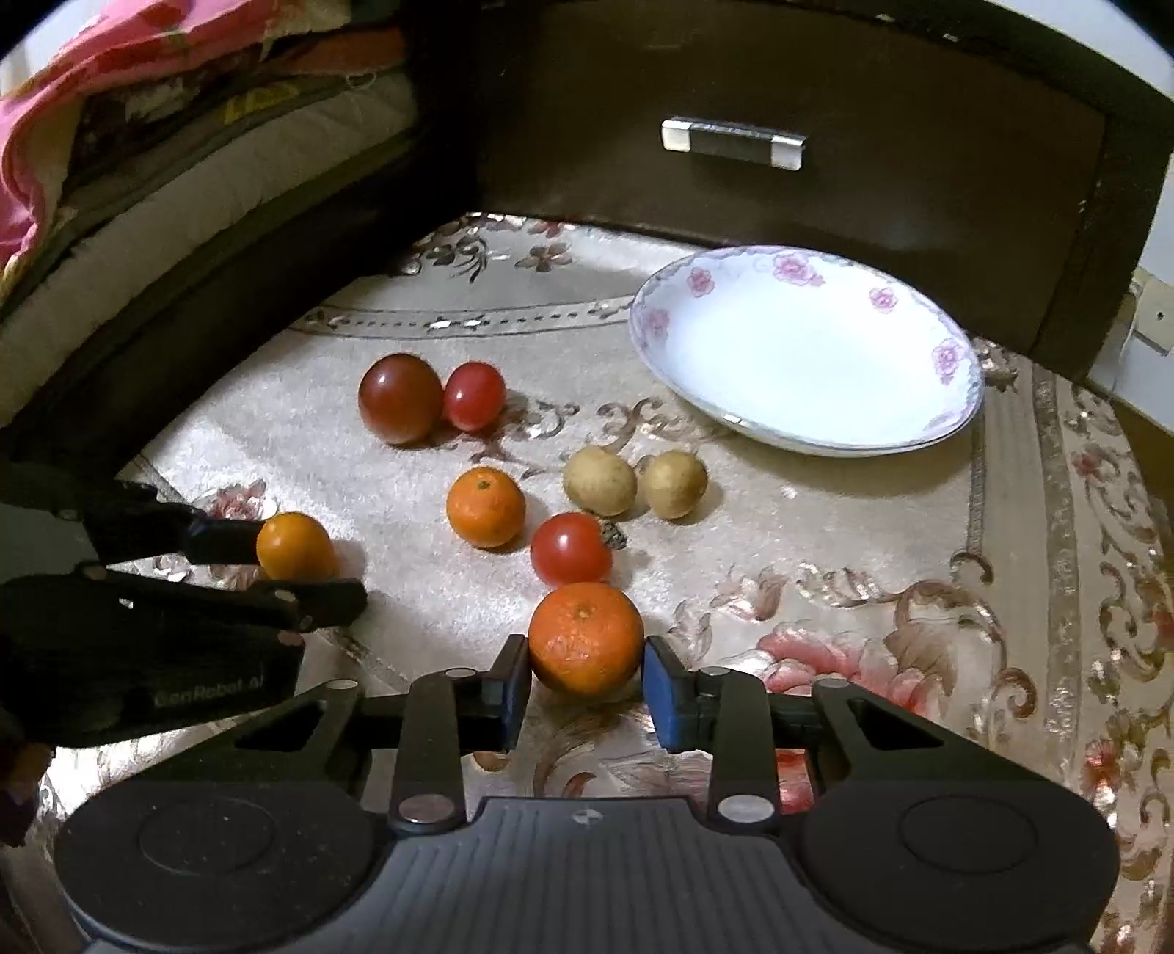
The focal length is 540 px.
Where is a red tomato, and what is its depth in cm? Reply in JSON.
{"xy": [569, 551], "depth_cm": 18.1}
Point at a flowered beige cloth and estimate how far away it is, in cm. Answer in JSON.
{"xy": [976, 577], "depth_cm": 18.0}
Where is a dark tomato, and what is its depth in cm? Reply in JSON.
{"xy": [401, 395], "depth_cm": 22.7}
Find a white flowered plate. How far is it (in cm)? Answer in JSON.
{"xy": [813, 352], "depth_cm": 26.6}
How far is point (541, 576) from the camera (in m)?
0.189
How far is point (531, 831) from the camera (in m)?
0.053
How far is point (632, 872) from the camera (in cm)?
4.7
